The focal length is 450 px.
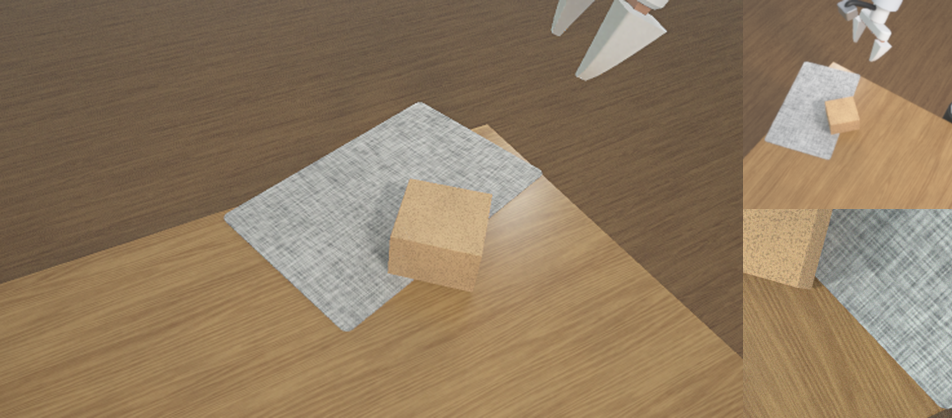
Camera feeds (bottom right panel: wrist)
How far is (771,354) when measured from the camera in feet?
1.071

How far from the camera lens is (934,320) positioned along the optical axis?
317 millimetres

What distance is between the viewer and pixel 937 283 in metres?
0.316

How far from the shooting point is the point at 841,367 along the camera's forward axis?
12.74 inches
